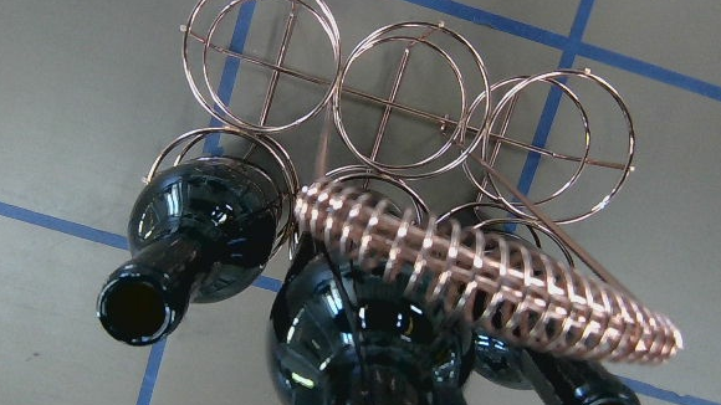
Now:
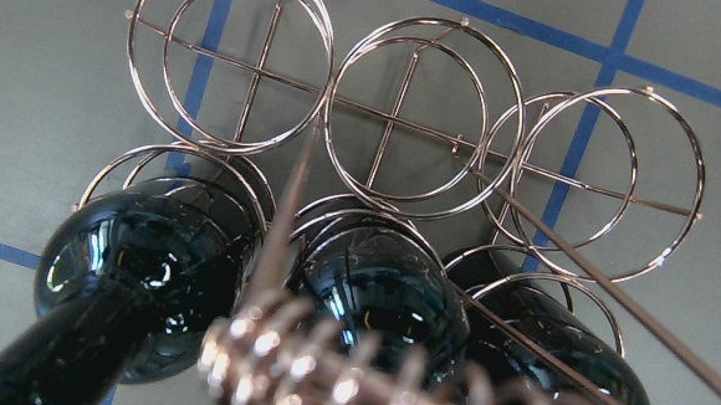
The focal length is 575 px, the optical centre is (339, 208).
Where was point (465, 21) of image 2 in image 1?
[442, 23]
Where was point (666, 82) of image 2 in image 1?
[617, 63]
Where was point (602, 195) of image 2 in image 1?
[565, 161]
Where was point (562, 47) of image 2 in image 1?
[529, 39]
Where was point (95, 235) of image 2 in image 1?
[169, 194]
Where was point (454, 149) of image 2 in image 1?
[442, 127]
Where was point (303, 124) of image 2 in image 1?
[318, 110]
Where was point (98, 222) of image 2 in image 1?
[170, 186]
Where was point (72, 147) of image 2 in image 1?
[125, 138]
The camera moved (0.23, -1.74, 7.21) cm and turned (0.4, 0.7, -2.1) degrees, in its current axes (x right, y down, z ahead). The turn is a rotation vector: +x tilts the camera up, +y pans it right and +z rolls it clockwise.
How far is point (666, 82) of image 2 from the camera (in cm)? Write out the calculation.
In image 1: (617, 63)
Lens distortion: small
With the camera's turn undone = (617, 63) rotated by (-0.4, -0.7, 2.1) degrees = (613, 78)
Shift in x = 613 − 666 = -53 px
Pixels from centre = 613 − 339 = 274 px
Depth = (focal length × move right − pixels from centre × move ahead) / shift = (575 × 0.23 − 274 × 7.21) / (-53) = (132.25 − 1975.54) / (-53) = -1843.29 / (-53) = 34.8 cm
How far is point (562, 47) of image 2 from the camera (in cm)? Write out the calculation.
In image 1: (529, 39)
Lens distortion: small
With the camera's turn undone = (529, 39) rotated by (-0.4, -0.7, 2.1) degrees = (527, 51)
Shift in x = 527 − 562 = -35 px
Pixels from centre = 527 − 339 = 188 px
Depth = (focal length × move right − pixels from centre × move ahead) / shift = (575 × 0.23 − 188 × 7.21) / (-35) = (132.25 − 1355.48) / (-35) = -1223.23 / (-35) = 34.9 cm
